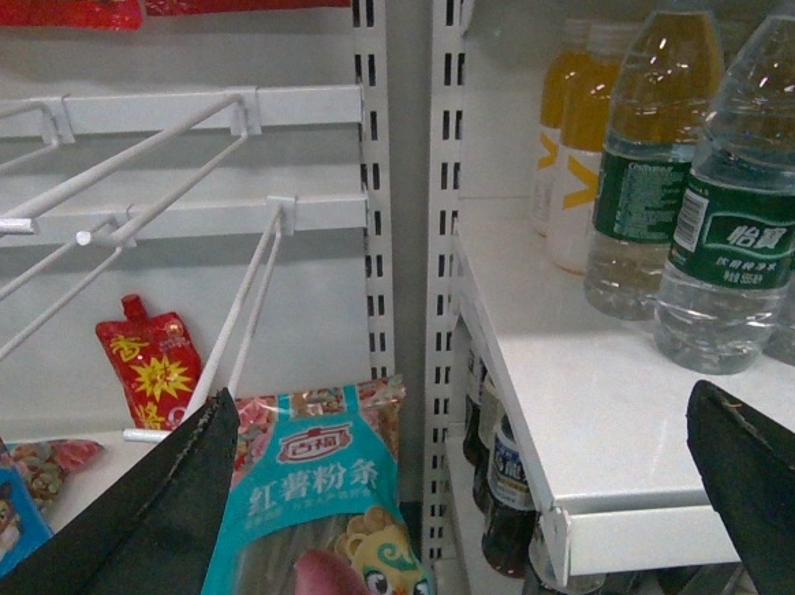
Prompt: From the tips of the fingers, how far forward along the approach axis is the teal snack bag @ (4, 527) in millimeters? Leave out the unit.
Response: 172

Prompt: Check whether the green label @ (641, 193) sits less than 600mm away from the jaw tips. Write 1 for yes and 0 for no.
Response: 1

Prompt: Project the fingertip-to-teal noodle packet @ (313, 537) vector onto the approach axis: how long is it in millimeters? Leave out the unit.
Response: 216

Prompt: Is the gripper more to the left than the teal noodle packet @ (313, 537) is? Write 1 for yes and 0 for no.
Response: 0

Prompt: how far left or right do the fingers have to go to be in line with the teal snack bag @ (4, 527)
Give it in millimeters. Leave out the unit. Count right as positive.
Response: -292

